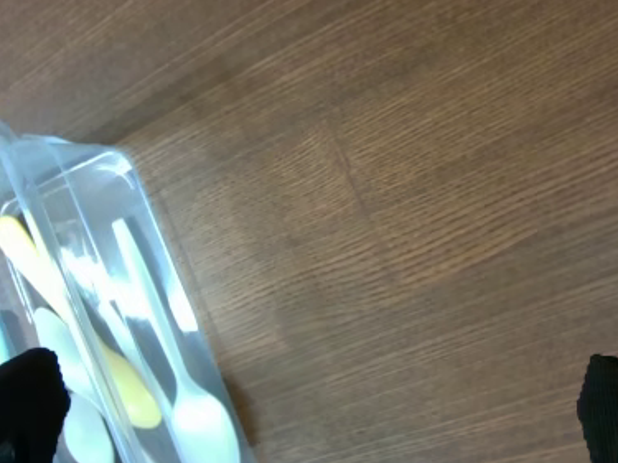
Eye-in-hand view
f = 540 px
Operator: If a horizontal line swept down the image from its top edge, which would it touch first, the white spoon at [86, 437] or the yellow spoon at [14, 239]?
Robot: The yellow spoon
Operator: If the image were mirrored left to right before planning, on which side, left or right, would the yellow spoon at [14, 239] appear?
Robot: Right
